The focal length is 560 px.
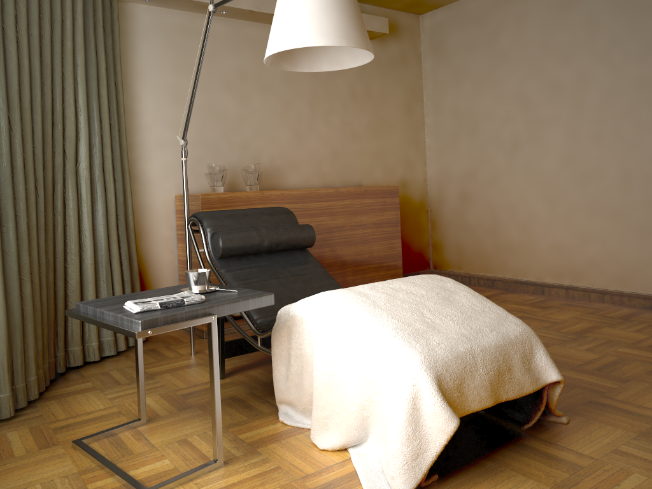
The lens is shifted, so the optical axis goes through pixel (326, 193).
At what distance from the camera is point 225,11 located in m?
3.93

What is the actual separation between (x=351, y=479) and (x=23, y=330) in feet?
5.29

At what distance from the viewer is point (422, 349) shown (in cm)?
171

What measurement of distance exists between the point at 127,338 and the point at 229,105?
1748mm

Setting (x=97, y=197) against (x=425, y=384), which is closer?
(x=425, y=384)

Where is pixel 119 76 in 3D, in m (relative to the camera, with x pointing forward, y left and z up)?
(3.40, 1.25, 0.71)

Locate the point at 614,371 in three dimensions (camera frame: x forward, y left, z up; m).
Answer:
(2.55, -1.31, -0.80)

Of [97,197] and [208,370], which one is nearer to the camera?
[208,370]

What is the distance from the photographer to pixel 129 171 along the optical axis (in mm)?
3424

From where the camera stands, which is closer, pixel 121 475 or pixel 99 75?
pixel 121 475

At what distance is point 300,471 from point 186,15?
3130mm

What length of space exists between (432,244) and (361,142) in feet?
4.01

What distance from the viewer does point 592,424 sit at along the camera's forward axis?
2.01 metres

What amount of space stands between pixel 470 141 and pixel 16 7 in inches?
139

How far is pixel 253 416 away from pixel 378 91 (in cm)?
333

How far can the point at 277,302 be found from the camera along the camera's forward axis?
2606mm

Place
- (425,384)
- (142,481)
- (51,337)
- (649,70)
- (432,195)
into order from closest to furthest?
(425,384), (142,481), (51,337), (649,70), (432,195)

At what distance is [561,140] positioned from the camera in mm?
4168

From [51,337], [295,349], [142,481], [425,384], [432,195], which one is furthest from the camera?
[432,195]

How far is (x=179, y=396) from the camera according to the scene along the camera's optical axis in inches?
97.6

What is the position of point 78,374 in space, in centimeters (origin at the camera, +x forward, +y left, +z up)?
(287, 126, -92)

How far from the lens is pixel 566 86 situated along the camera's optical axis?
4.12m

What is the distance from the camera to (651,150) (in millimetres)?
3665
